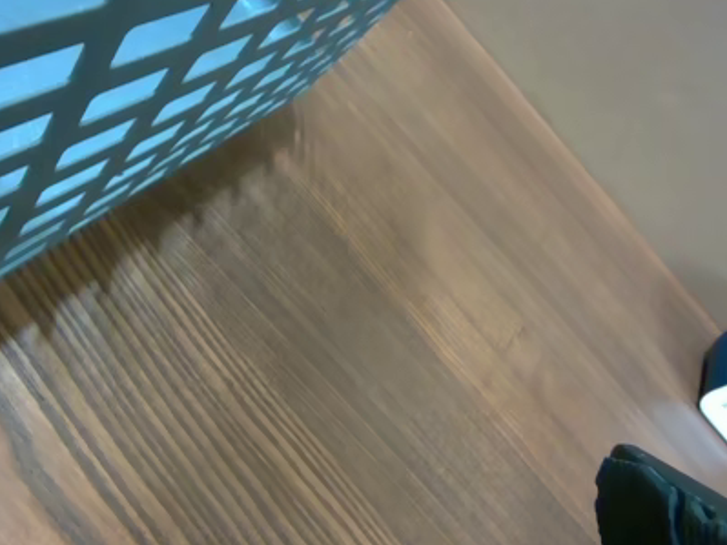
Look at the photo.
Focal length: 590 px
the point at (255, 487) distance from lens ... 29.7 cm.
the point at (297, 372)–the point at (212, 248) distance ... 8.8 cm.
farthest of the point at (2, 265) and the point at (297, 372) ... The point at (297, 372).
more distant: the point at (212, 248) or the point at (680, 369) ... The point at (680, 369).
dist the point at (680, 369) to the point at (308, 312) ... 43.4 cm.
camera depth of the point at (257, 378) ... 32.5 cm.
